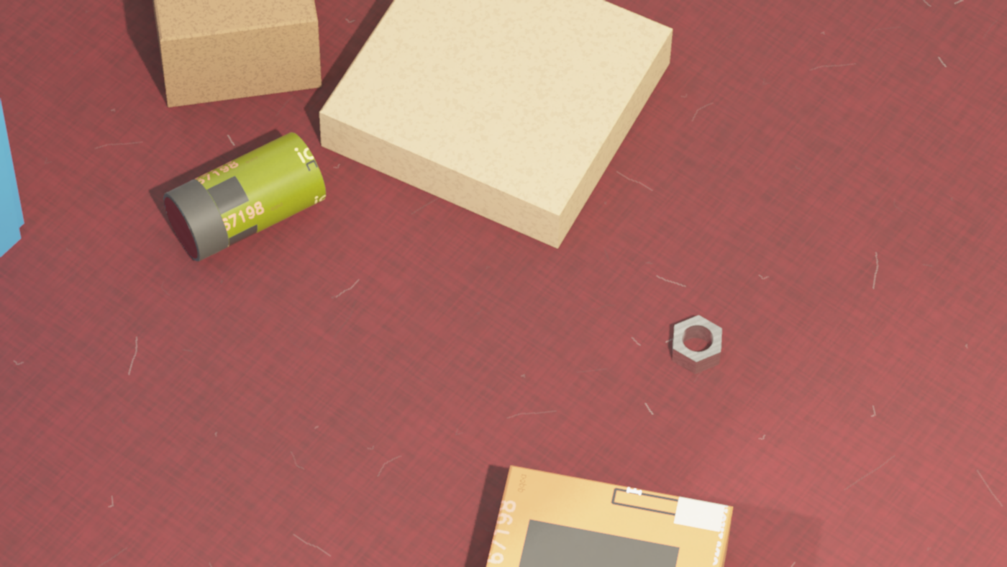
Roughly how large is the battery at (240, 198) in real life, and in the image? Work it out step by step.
Real size ≈ 5.4 cm
Endpoints: (174, 231), (315, 161)
Apparent size = √((315 − 174)² + (231 − 161)²) = 157 px
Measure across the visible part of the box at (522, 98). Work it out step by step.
Real size ≈ 9.6 cm
Endpoints: (372, 33), (621, 141)
Apparent size = √((621 − 372)² + (141 − 33)²) = 271 px
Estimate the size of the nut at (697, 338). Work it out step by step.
Real size ≈ 2.0 cm
Endpoints: (694, 373), (699, 315)
Apparent size = √((699 − 694)² + (373 − 315)²) = 58 px
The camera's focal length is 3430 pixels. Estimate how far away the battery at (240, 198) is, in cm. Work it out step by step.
Distance from the camera = focal length × real size / apparent size = 3430 × 5.4 / 157 = 118.0 cm
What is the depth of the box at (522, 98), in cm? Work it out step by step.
Distance from the camera = focal length × real size / apparent size = 3430 × 9.6 / 271 = 121.5 cm
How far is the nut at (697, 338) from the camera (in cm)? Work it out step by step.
Distance from the camera = focal length × real size / apparent size = 3430 × 2.0 / 58 = 118.3 cm
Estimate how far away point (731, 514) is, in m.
1.098
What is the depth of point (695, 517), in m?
1.096
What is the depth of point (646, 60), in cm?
120.3
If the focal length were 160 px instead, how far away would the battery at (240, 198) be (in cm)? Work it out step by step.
Distance from the camera = focal length × real size / apparent size = 160 × 5.4 / 157 = 5.5 cm
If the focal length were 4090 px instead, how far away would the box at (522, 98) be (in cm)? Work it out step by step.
Distance from the camera = focal length × real size / apparent size = 4090 × 9.6 / 271 = 144.9 cm
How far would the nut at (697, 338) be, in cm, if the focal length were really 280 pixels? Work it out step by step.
Distance from the camera = focal length × real size / apparent size = 280 × 2.0 / 58 = 9.7 cm
